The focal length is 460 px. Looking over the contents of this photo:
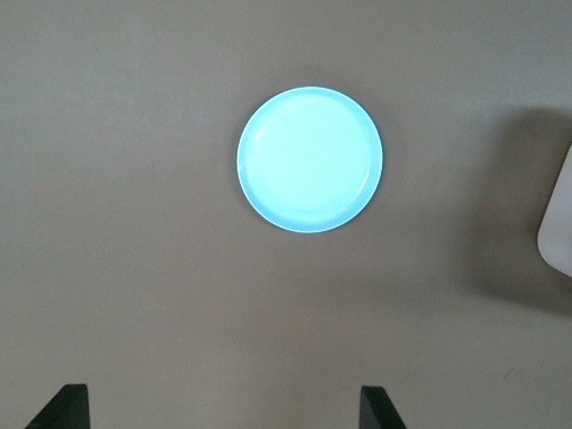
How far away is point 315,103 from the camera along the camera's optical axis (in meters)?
0.60

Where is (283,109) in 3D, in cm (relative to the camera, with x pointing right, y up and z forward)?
(-0.5, 13.4, 59.8)

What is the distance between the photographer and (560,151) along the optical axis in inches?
24.34

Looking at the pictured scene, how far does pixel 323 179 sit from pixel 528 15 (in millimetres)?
318

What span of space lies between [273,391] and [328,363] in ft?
0.30

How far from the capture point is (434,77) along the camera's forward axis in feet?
1.98

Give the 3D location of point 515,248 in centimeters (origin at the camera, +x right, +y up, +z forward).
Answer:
(30.7, -4.6, 63.5)

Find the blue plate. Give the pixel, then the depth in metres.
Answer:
(309, 161), 0.609 metres

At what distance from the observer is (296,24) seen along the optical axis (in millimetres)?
593

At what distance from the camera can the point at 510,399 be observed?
2.183 feet

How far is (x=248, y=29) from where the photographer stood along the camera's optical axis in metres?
0.59

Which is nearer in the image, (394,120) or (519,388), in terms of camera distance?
(394,120)

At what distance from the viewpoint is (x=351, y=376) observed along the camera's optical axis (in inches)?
25.93

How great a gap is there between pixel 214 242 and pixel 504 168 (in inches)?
15.57

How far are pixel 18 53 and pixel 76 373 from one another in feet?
1.50

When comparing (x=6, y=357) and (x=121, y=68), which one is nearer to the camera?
(x=121, y=68)

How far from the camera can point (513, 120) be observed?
24.12 inches
